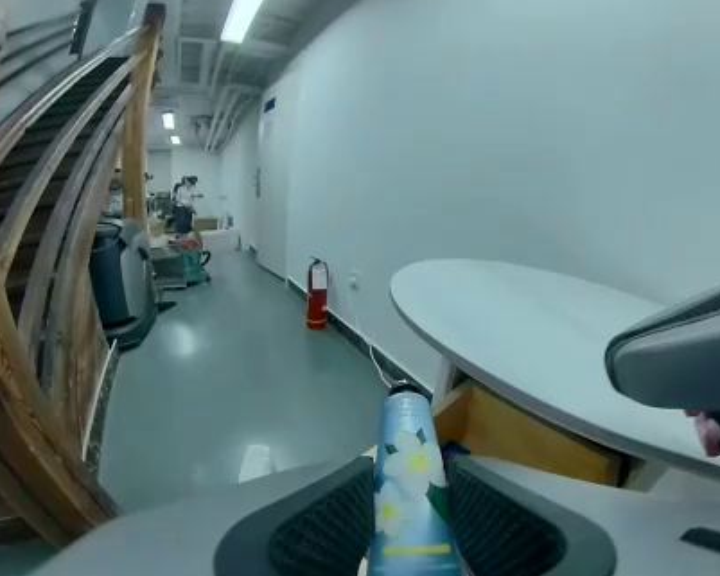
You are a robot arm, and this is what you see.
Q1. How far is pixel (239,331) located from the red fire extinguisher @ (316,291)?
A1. Somewhere around 63.3 cm.

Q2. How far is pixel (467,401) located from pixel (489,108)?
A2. Somewhere around 95.5 cm.

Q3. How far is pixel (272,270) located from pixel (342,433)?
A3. Somewhere around 256.3 cm.

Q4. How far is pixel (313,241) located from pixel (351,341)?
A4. Somewhere around 86.4 cm.

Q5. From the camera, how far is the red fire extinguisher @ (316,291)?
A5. About 183.1 cm from the camera.

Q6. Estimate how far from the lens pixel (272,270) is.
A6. 327.5 cm.

